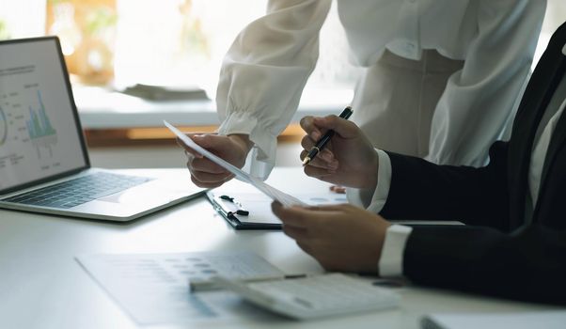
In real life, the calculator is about 0.22 meters long.
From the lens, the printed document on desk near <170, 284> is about 1.60 meters away.
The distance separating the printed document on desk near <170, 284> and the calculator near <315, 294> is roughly 0.19 meters.
